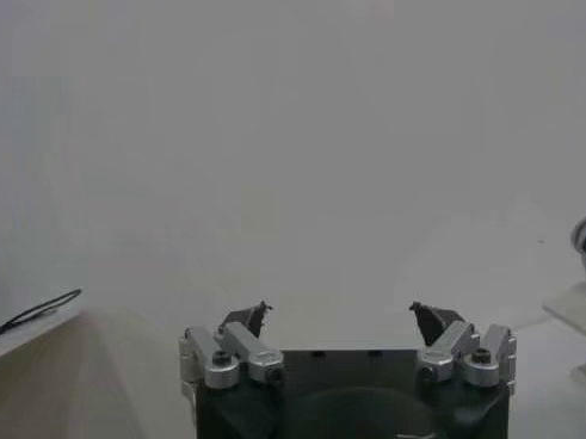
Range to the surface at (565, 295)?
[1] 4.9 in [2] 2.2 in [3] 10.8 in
[3] 10.8 in

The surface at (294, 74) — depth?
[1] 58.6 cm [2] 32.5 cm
[1] 58.6 cm

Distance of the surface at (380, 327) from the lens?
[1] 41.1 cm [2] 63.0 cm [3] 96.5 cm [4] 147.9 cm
[2] 63.0 cm

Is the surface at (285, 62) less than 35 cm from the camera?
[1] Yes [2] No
[2] No

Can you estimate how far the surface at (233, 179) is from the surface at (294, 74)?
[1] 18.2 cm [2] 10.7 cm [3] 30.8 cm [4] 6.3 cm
[1] 18.2 cm

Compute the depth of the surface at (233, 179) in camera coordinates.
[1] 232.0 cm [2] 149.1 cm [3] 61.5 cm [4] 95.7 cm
[3] 61.5 cm

